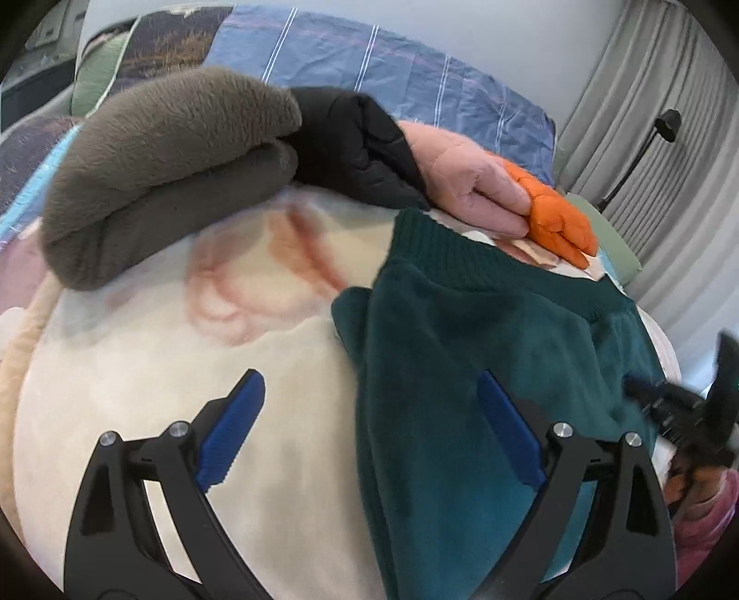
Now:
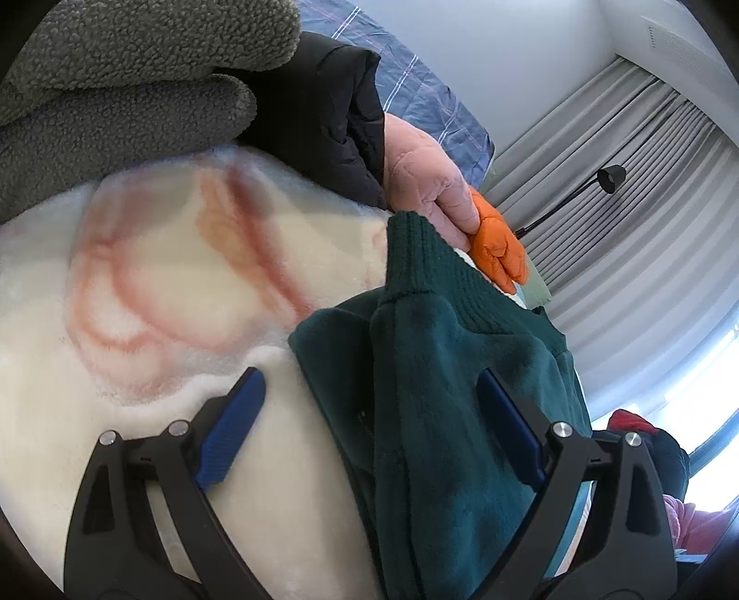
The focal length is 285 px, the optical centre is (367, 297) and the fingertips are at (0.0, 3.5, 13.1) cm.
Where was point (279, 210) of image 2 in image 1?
[329, 229]
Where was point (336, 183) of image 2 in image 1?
[374, 199]
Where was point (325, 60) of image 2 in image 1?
[331, 111]
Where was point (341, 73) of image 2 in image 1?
[343, 118]
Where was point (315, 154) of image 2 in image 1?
[350, 182]
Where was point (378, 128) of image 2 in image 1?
[401, 145]
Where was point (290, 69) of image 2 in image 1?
[312, 123]
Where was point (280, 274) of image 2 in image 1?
[329, 273]
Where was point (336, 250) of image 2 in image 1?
[378, 251]
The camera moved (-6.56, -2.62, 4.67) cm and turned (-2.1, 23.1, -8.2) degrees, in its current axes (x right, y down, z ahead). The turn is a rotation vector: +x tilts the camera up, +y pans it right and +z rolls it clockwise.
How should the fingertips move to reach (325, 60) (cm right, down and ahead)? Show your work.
In image 1: (331, 111)
Lens distortion: too large to triangulate
Estimated depth ~ 15.2 cm
Right of the camera ~ -3.0 cm
Down from the camera ~ -17.2 cm
From the fingertips = (right, down, depth) - fingertips = (-3.0, -17.2, 15.2) - (0.0, 3.5, 13.1) = (-3.0, -20.7, 2.1) cm
Would closing now pinch that exact spot? no
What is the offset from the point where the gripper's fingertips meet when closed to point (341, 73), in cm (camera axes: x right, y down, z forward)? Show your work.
In image 1: (343, 118)
Lens distortion: too large to triangulate
Estimated depth ~ 15.8 cm
Right of the camera ~ -1.9 cm
Down from the camera ~ -16.2 cm
From the fingertips = (right, down, depth) - fingertips = (-1.9, -16.2, 15.8) - (0.0, 3.5, 13.1) = (-1.9, -19.7, 2.7) cm
Would closing now pinch that exact spot? no
